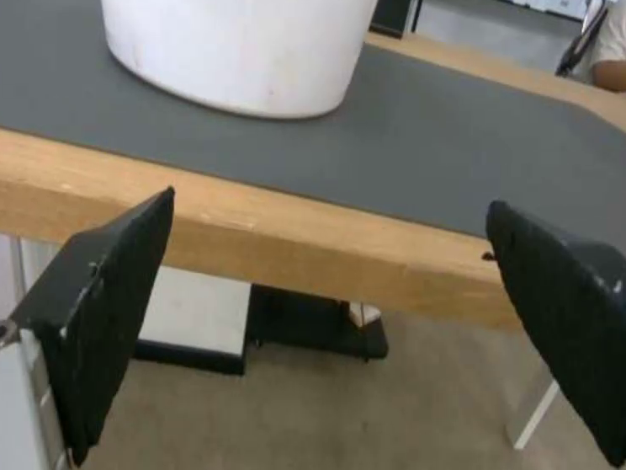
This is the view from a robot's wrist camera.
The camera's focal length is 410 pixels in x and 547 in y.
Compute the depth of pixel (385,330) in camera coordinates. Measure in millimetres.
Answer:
1414 millimetres from the camera.
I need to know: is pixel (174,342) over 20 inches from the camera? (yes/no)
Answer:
yes
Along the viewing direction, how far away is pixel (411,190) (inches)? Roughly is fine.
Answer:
Approximately 10 inches.
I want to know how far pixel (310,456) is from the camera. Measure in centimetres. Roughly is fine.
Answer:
About 102 centimetres.
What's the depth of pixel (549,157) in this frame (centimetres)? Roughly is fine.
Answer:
The camera is 38 centimetres from pixel (549,157).
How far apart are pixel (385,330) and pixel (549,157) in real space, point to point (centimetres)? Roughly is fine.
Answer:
Close to 108 centimetres.
